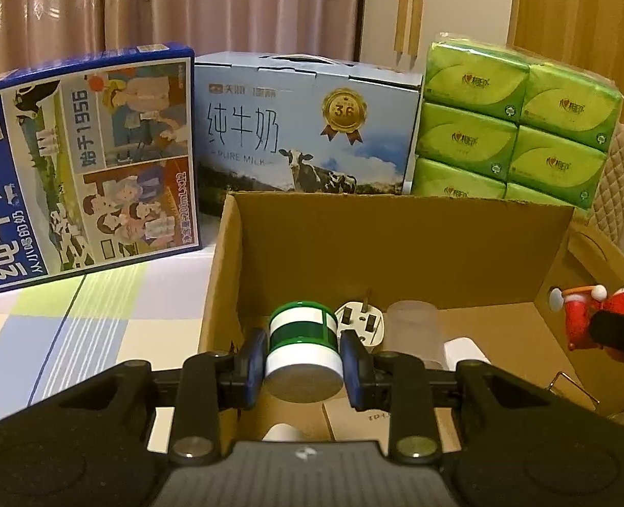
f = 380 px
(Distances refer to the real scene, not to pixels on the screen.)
Query: how far away is point <312, 3> from point <189, 84>
Result: About 106.1cm.
Query: What's the camera depth reading for the green tissue pack at <517, 125>? Not visible? Then just say 'N/A'.
Result: About 41.2cm.
Query: Please determine how far apart the frosted translucent cup at <415, 330> and point <560, 350> are. Not visible? Then just say 'N/A'.
Result: About 17.5cm.
